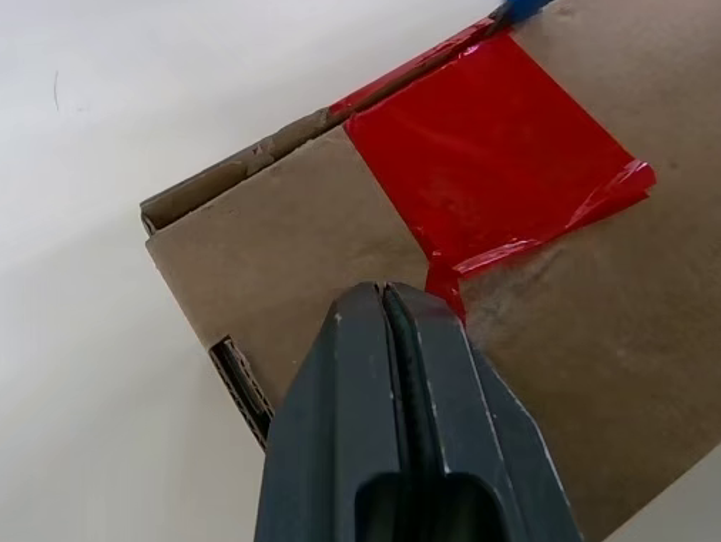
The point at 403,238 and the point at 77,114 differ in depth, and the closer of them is the point at 403,238.
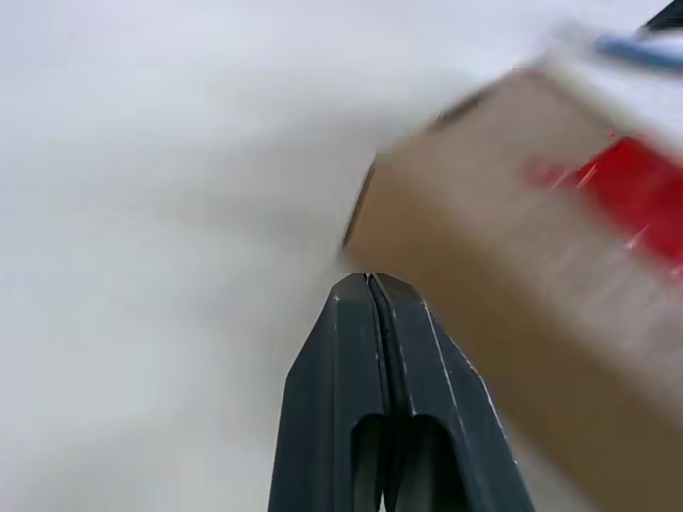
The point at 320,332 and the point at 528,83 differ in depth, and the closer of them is the point at 320,332.
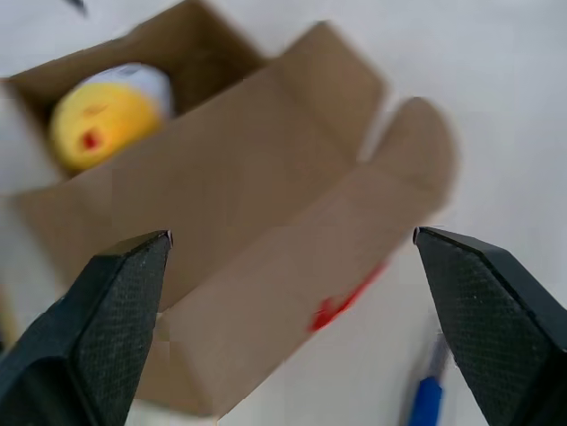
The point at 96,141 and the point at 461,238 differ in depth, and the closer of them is the point at 461,238.
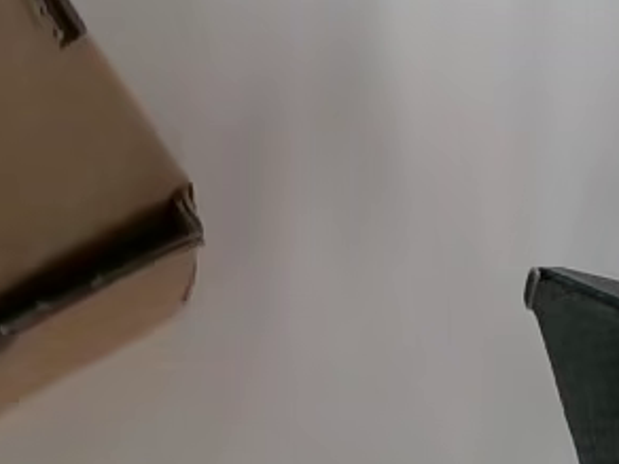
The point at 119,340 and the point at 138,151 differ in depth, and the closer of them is the point at 138,151.
